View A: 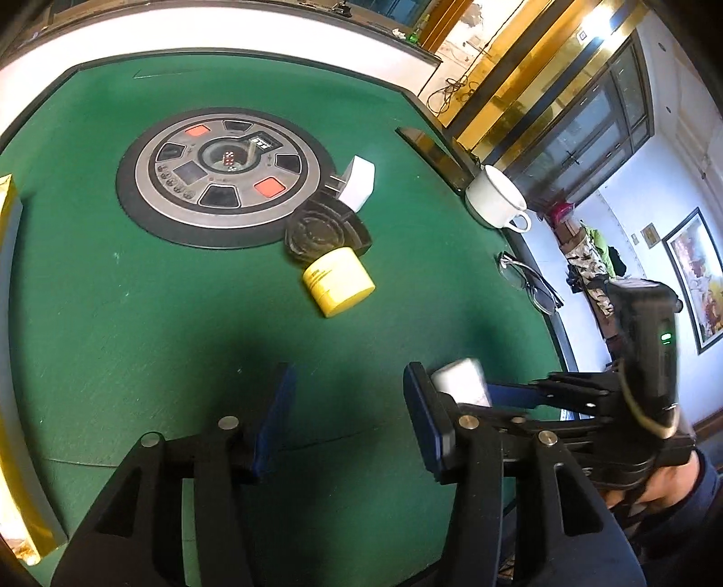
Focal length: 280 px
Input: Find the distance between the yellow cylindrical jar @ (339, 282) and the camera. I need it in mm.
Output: 180 millimeters.
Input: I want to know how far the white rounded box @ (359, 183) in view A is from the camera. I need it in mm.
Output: 227 millimeters.
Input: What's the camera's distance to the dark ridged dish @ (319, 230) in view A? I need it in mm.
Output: 197 millimeters.
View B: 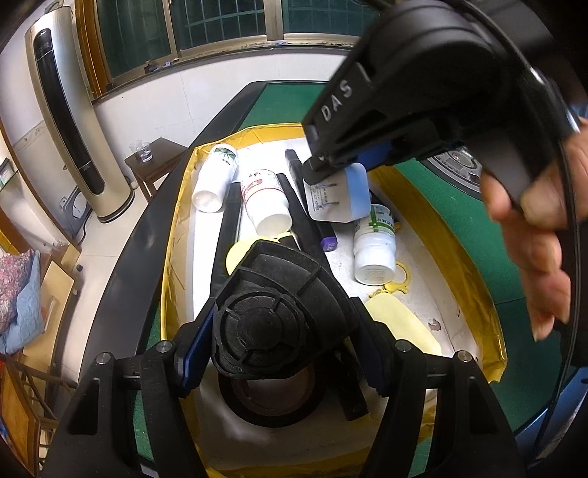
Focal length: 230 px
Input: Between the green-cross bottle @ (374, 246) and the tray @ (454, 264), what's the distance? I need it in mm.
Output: 62 millimeters.
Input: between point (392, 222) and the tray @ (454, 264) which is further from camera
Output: Point (392, 222).
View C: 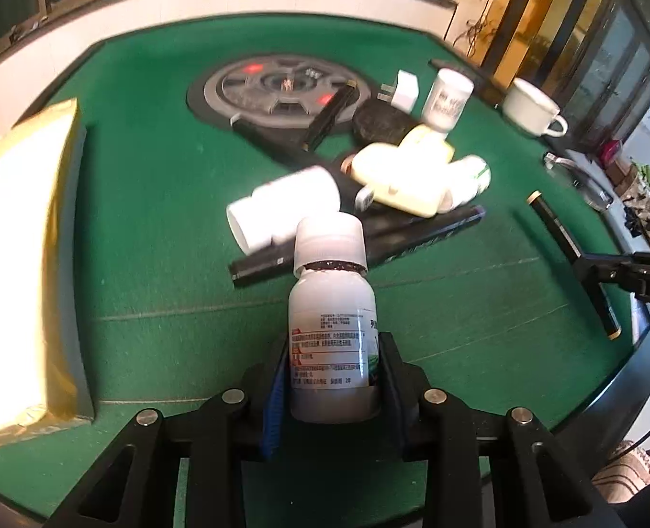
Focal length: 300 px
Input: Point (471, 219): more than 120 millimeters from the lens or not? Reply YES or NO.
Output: YES.
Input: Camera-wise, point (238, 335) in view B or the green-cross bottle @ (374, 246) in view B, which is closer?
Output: Point (238, 335) in view B.
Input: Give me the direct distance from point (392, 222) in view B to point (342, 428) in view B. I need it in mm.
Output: 142 millimeters.
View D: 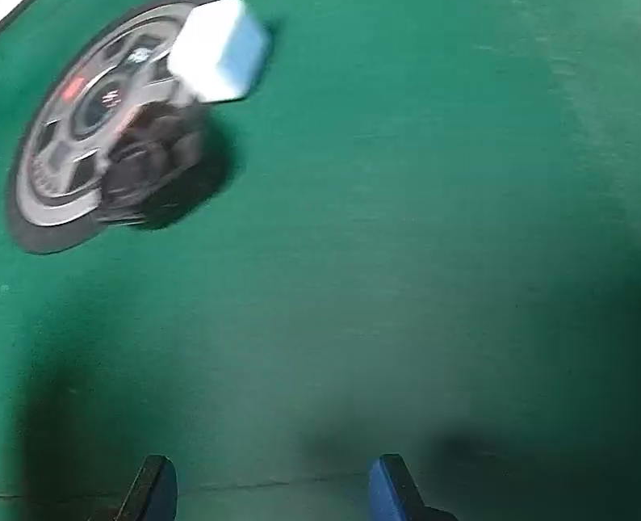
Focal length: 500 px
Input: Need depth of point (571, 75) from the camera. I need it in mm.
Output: 170 millimeters.
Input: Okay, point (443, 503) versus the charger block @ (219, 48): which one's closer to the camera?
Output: Point (443, 503).
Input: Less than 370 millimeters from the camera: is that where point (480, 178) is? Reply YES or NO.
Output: YES.
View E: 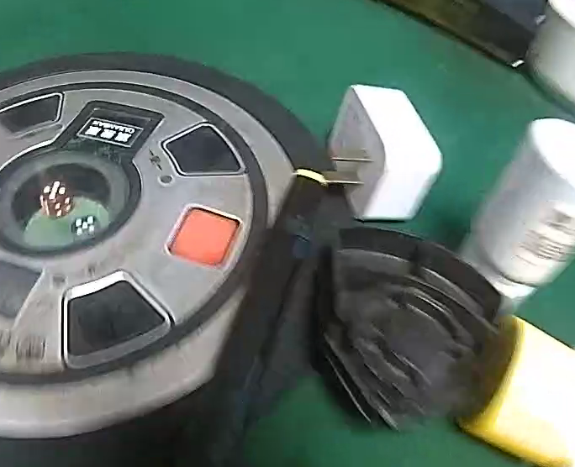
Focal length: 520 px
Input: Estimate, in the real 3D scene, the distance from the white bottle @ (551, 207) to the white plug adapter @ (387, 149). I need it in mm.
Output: 63 millimeters.
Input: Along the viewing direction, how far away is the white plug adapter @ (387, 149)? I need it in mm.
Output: 184 millimeters.
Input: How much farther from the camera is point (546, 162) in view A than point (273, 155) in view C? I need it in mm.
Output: 1860 millimeters.
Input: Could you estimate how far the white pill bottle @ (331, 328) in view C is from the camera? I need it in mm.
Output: 96 millimeters.
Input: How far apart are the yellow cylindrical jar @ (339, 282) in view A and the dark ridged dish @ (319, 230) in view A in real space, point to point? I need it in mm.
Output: 45 millimeters.
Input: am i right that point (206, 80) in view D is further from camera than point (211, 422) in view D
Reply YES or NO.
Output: YES.
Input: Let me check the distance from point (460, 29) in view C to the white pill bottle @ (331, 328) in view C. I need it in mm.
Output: 1760 millimeters.
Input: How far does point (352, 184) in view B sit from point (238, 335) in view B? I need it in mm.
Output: 105 millimeters.
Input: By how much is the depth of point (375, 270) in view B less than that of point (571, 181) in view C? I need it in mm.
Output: 165 millimeters.
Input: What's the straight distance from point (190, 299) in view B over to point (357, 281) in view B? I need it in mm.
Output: 118 millimeters.
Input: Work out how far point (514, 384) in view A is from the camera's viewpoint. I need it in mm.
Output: 184 millimeters.
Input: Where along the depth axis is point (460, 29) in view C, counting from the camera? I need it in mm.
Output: 1078 millimeters.
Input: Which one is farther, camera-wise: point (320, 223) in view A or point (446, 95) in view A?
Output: Point (446, 95) in view A.
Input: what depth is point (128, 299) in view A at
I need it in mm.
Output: 142 millimeters.
